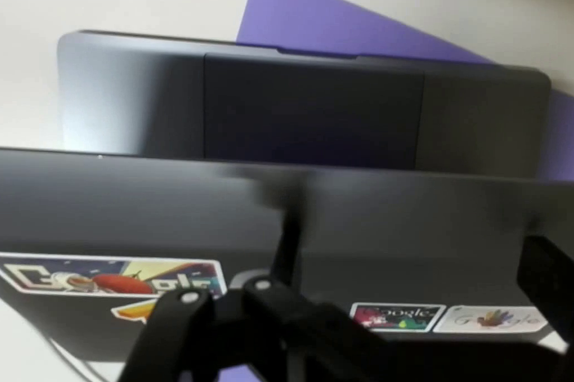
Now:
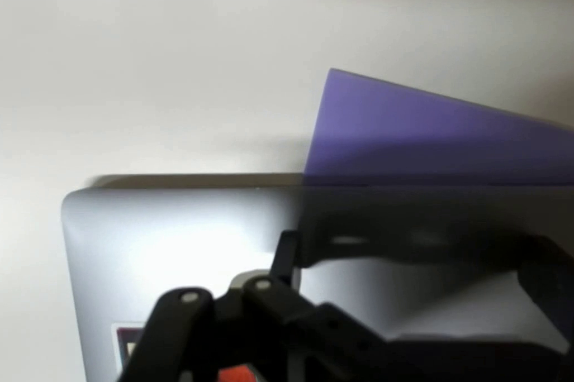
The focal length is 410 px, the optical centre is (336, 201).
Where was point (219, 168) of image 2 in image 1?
[177, 32]
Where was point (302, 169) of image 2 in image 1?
[236, 39]
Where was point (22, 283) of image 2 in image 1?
[15, 109]
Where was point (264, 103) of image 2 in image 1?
out of view
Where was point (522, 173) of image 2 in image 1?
[381, 55]
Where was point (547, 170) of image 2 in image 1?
[396, 54]
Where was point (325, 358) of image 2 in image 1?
on the gripper
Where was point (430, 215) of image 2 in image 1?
[320, 74]
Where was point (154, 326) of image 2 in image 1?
on the gripper
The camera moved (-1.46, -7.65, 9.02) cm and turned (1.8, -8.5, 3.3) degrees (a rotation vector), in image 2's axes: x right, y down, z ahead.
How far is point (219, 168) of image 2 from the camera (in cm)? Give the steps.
In image 1: (177, 32)
Lens distortion: small
With the camera's turn undone = (177, 32) rotated by (-1.8, 8.5, -3.3) degrees = (237, 61)
Disparity in y = 61 - 168 = -107 px
Pixels from centre = 61 - 201 = -140 px
Depth = (focal length × move down - pixels from centre × move ahead) / disparity = (410 × (-7.65) - (-140) × 9.02) / (-107) = (-3136.5 - (-1262.8)) / (-107) = -1873.7 / (-107) = 17.5 cm
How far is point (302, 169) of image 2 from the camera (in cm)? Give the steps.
In image 1: (236, 39)
Lens distortion: small
With the camera's turn undone = (236, 39) rotated by (-1.8, 8.5, -3.3) degrees = (291, 62)
Disparity in y = 62 - 169 = -107 px
Pixels from centre = 62 - 201 = -139 px
Depth = (focal length × move down - pixels from centre × move ahead) / disparity = (410 × (-7.65) - (-139) × 9.02) / (-107) = (-3136.5 - (-1253.78)) / (-107) = -1882.72 / (-107) = 17.6 cm
